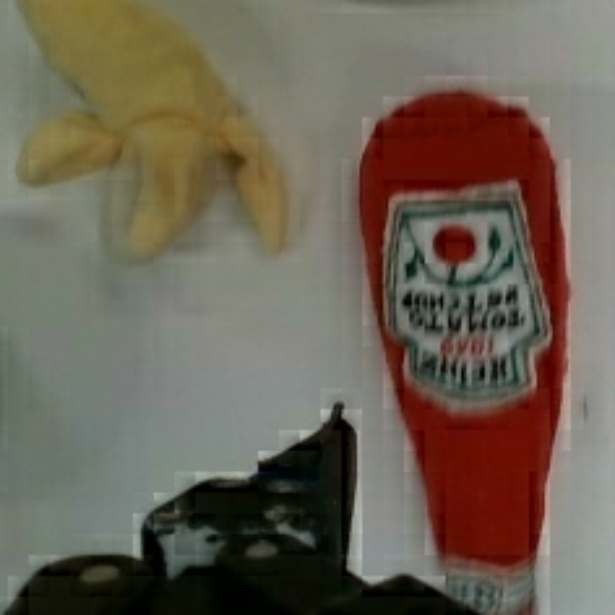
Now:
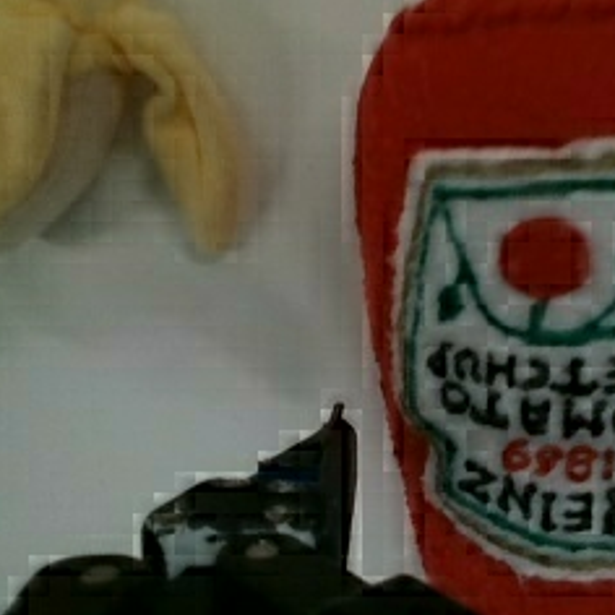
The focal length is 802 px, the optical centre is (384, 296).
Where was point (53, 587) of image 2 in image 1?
on the gripper
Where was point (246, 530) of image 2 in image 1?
on the gripper
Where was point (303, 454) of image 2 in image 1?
on the gripper
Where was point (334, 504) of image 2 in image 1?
on the gripper
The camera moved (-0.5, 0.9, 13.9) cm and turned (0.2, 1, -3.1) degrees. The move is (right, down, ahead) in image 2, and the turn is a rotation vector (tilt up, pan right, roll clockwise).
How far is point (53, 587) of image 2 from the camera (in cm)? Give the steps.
Match in image 1: it moves with the camera, so can't triangulate
Estimated depth ≈ 9.4 cm
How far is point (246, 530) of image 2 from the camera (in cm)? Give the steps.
Match in image 1: it moves with the camera, so can't triangulate
Estimated depth ≈ 11.1 cm
